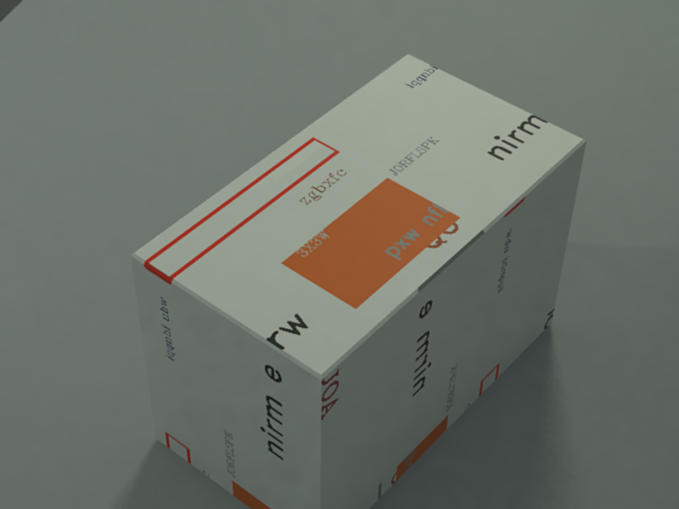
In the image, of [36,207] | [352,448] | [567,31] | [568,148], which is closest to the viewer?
[352,448]

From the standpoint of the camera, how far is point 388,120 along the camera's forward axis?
15.42 inches

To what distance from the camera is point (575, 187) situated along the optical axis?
398mm

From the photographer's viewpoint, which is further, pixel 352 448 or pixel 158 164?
pixel 158 164

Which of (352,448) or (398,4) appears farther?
(398,4)

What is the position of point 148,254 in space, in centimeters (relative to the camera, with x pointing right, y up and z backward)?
(-5.1, 0.0, -34.8)

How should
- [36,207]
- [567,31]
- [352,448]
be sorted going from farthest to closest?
[567,31]
[36,207]
[352,448]

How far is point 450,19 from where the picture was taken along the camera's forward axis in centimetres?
57.6

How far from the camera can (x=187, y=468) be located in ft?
1.306

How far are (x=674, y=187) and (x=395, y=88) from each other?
147 millimetres

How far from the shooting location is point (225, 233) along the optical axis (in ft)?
1.164

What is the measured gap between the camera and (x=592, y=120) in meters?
0.525

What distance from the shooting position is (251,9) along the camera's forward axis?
0.578m

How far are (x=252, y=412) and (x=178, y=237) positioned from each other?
0.052m

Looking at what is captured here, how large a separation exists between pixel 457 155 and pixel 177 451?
0.125 m

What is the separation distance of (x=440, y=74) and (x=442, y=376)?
0.317 ft

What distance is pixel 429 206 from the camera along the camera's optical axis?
0.364 meters

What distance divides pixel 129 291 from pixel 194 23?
0.542 ft

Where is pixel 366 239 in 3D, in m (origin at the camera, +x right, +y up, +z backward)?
(0.007, 0.004, -0.354)

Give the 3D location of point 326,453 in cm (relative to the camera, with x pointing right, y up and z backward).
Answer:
(-0.3, -5.3, -34.2)

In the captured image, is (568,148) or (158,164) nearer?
(568,148)

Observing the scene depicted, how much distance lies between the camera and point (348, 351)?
0.325 meters

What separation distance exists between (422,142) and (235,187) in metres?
0.058
